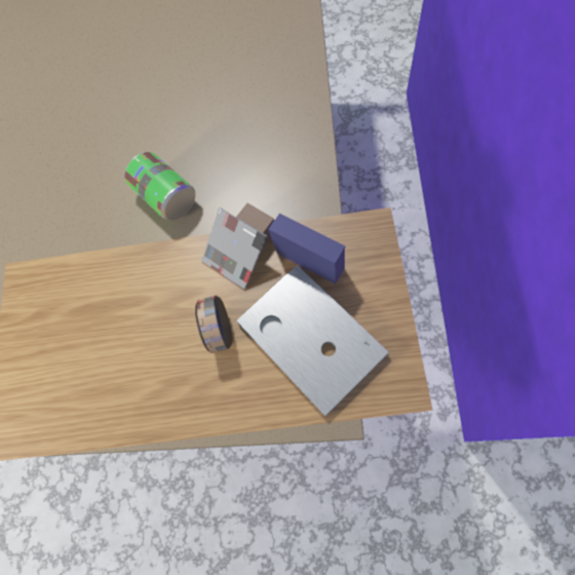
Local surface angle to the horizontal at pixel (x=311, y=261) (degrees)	90°
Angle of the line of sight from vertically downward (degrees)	20°
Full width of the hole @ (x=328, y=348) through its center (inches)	0.9 in
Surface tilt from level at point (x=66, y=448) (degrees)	1°
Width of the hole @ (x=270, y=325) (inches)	1.4 in
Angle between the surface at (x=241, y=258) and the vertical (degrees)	49°
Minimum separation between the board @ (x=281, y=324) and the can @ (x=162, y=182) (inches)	8.5 in
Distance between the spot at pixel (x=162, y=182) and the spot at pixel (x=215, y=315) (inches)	10.2 in
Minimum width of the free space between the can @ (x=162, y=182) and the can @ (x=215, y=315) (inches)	6.7 in
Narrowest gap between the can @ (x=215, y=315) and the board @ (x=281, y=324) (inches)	0.5 in
